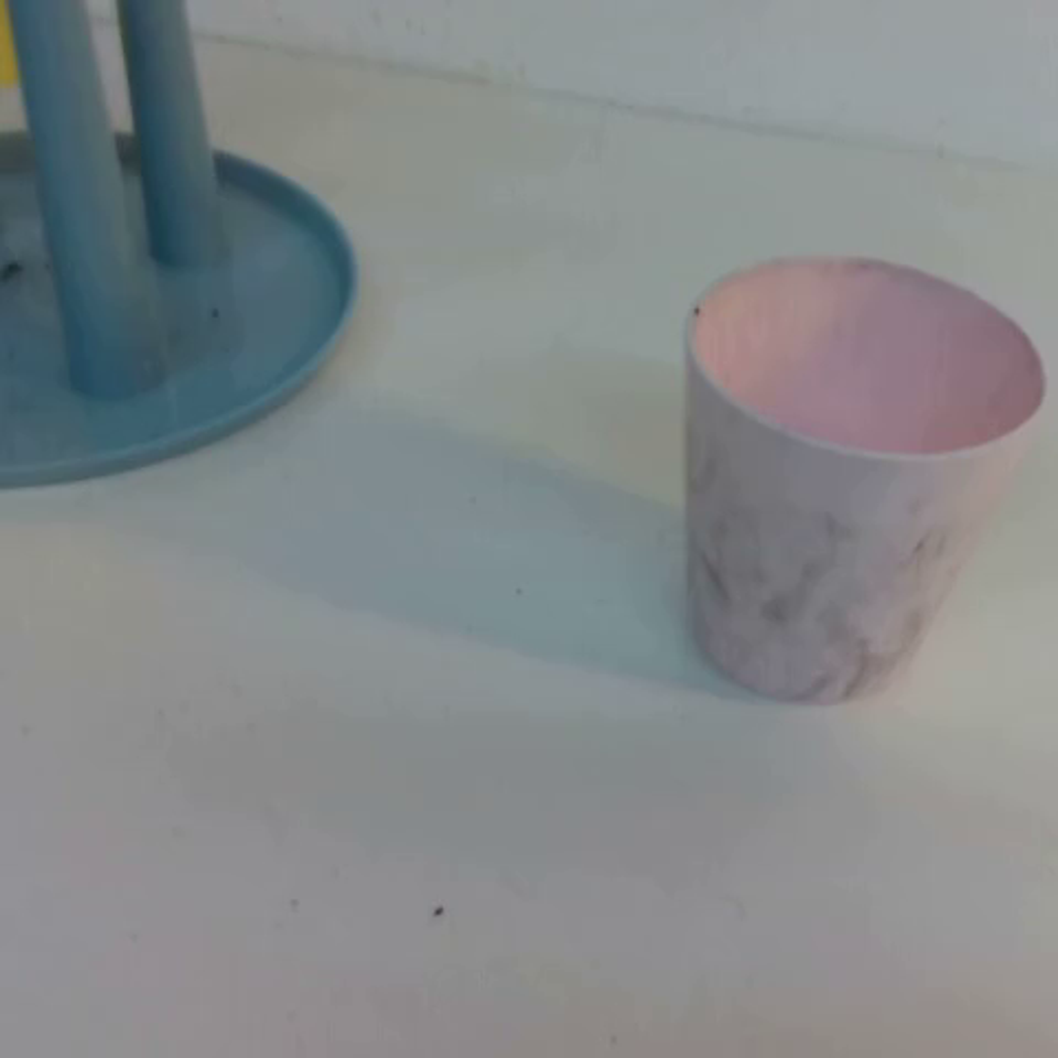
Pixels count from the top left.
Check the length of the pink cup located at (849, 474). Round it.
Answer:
10cm
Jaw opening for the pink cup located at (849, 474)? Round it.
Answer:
7cm
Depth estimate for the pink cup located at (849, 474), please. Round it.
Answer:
25cm
